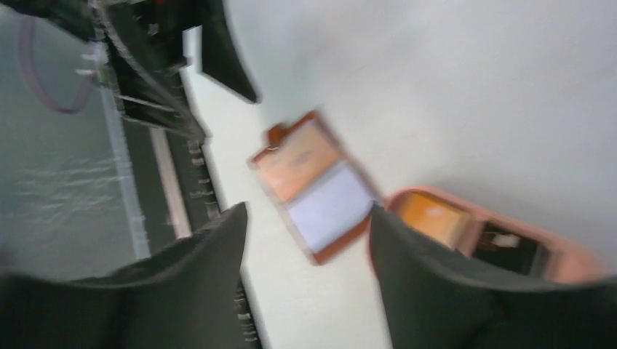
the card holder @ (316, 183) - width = 0.11 metres
